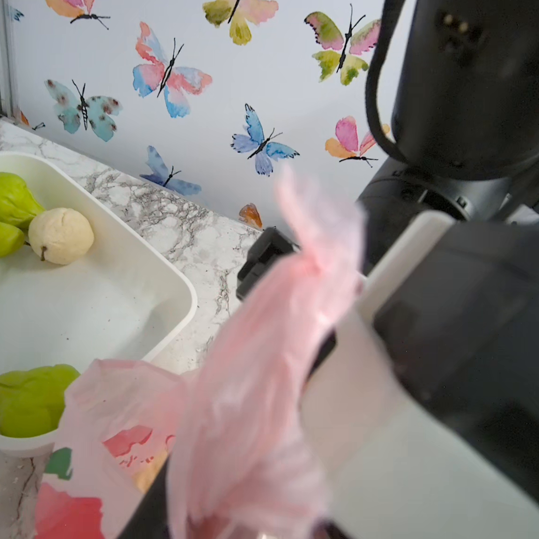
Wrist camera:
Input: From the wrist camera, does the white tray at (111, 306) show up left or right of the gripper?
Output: Left
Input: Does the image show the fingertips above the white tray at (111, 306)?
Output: No
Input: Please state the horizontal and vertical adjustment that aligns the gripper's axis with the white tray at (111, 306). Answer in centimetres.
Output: 18.5 centimetres left / 15.2 centimetres down
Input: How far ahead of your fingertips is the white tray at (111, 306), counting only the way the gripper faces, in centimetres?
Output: 29.3 centimetres
